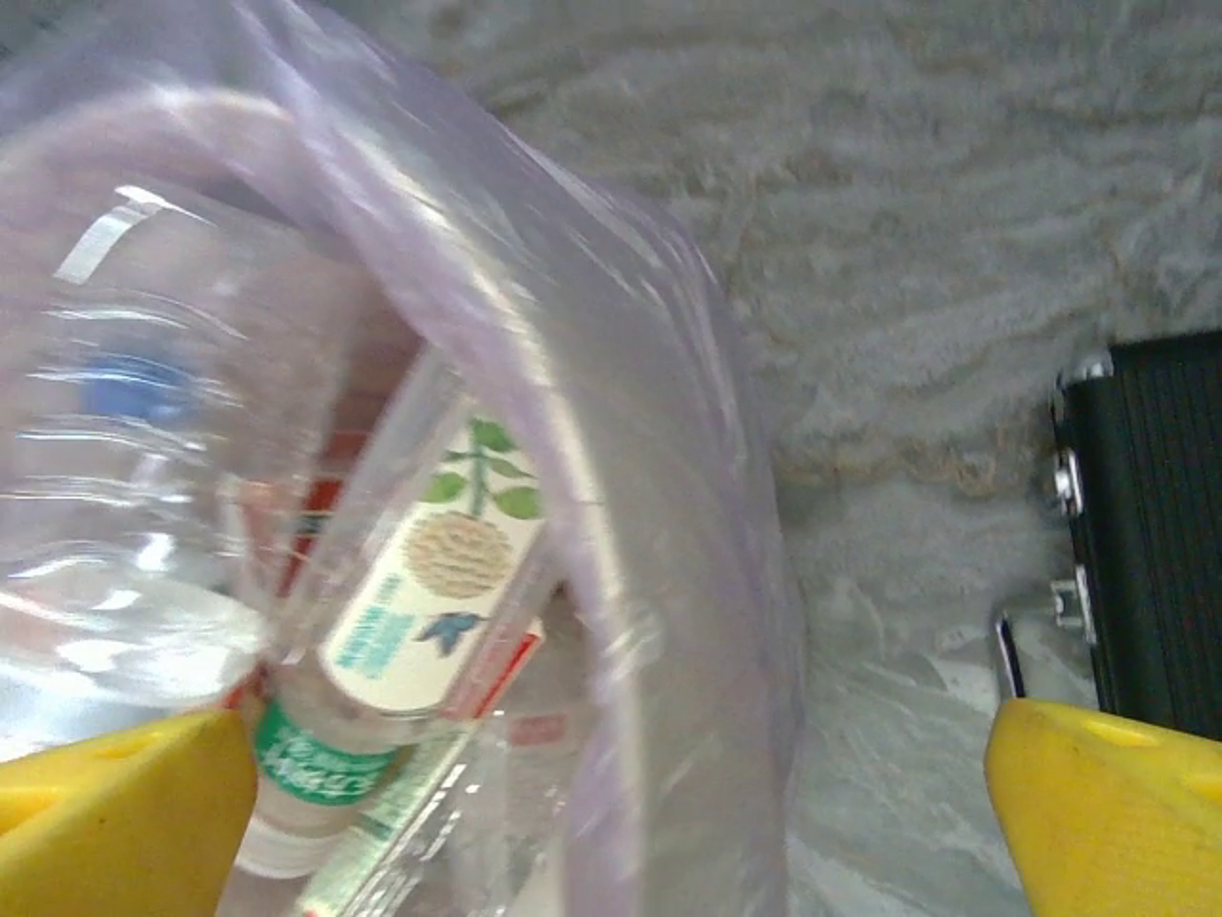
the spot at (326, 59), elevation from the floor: 31.0cm
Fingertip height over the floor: 30.1cm
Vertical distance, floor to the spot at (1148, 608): 6.5cm
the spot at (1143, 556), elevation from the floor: 6.5cm
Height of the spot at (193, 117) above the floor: 30.5cm
